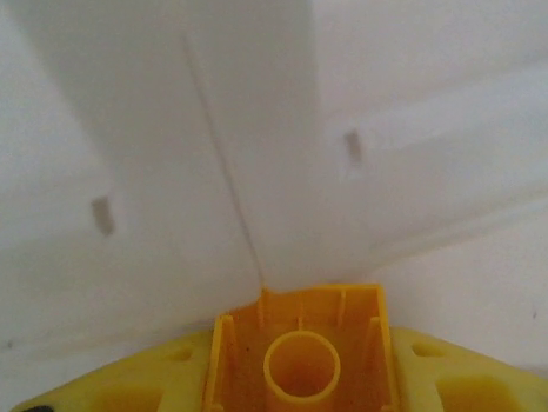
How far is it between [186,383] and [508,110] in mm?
86

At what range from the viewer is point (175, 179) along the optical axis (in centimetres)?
9.7

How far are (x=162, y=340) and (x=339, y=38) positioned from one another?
7.5 centimetres

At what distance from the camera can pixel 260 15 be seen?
0.097 metres

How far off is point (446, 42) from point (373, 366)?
0.228 ft

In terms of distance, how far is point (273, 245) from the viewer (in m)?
0.100

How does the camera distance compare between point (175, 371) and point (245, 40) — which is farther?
point (245, 40)

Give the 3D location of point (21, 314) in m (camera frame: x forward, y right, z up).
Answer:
(0.099, -0.052, -0.022)

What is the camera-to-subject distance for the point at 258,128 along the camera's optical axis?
0.322 feet

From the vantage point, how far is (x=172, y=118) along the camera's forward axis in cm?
9.6

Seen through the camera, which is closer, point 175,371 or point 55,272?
point 175,371

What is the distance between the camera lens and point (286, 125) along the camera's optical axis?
9.8cm

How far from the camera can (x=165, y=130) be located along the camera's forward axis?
96 mm

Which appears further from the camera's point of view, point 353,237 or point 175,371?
point 353,237

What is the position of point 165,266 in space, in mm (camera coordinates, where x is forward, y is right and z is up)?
(99, -23, -13)

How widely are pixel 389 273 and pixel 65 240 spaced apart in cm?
6.9

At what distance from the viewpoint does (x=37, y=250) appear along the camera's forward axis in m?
0.098

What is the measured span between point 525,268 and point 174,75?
0.087 meters

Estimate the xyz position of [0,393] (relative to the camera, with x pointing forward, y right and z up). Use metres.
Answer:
(0.099, -0.056, -0.039)

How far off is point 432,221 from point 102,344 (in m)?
0.075

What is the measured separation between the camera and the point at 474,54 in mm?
99
